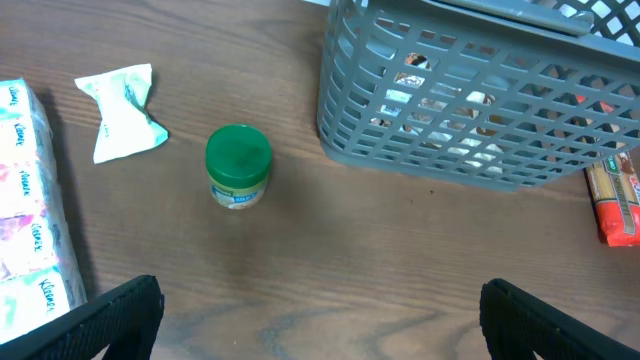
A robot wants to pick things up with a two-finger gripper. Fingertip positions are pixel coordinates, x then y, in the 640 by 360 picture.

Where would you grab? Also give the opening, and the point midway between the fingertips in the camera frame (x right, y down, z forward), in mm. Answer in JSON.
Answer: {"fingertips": [[197, 164], [278, 167]], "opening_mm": 86, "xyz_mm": [-91, -16, 355]}

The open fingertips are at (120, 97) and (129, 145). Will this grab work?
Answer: No

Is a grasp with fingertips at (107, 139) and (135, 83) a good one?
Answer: No

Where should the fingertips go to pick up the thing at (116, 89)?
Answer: [[92, 118], [153, 108]]

